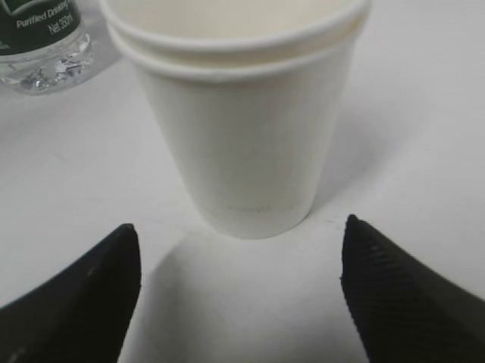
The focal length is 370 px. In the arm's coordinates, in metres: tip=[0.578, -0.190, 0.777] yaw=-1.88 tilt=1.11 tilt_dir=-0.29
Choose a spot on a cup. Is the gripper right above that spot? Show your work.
Cup: pixel (243, 67)
Where the gripper would land: (241, 269)
Offset right in the picture ≈ 0.002 m
Offset up in the picture ≈ 0.014 m
Picture right, in the arm's axes = (cos(yaw), sin(yaw)) = (cos(-1.88), sin(-1.88)) = (-0.304, -0.953)
Picture up, in the arm's axes = (-sin(yaw), cos(yaw)) = (0.953, -0.304)
Move = offset right * picture right + offset up * picture up = 0.002 * (-0.304, -0.953) + 0.014 * (0.953, -0.304) = (0.013, -0.006) m
New position = tip + move = (0.578, -0.190) + (0.013, -0.006) = (0.591, -0.196) m
Length of the move = sqrt(0.013^2 + (-0.006)^2) = 0.014 m
Lined up (within 0.02 m)? 0.014 < 0.02, so yes
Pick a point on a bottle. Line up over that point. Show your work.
Bottle: pixel (46, 56)
Where the gripper would land: (241, 269)
Offset right in the picture ≈ -0.110 m
Offset up in the picture ≈ 0.132 m
Picture right, in the arm's axes = (cos(yaw), sin(yaw)) = (cos(-1.88), sin(-1.88)) = (-0.304, -0.953)
Picture up, in the arm's axes = (-sin(yaw), cos(yaw)) = (0.953, -0.304)
Move = offset right * picture right + offset up * picture up = -0.110 * (-0.304, -0.953) + 0.132 * (0.953, -0.304) = (0.159, 0.065) m
New position = tip + move = (0.578, -0.190) + (0.159, 0.065) = (0.737, -0.125) m
Length of the move = sqrt(0.159^2 + 0.065^2) = 0.172 m
Lined up before moving (within 0.02 m)? 0.172 >= 0.02, so no
